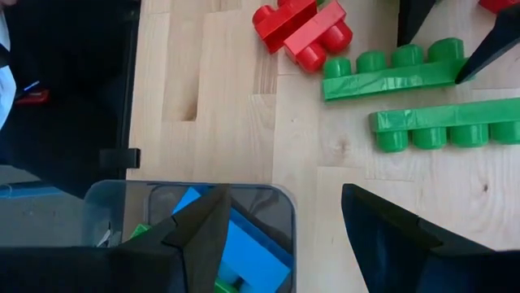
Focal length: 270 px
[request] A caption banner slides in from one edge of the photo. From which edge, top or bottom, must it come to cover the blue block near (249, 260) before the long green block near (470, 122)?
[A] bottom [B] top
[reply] [A] bottom
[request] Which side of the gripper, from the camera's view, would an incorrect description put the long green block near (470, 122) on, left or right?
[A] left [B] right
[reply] [A] left
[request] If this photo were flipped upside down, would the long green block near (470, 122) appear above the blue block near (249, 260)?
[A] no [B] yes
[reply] [A] no
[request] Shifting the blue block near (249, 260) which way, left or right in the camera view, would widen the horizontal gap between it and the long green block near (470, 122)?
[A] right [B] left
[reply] [B] left
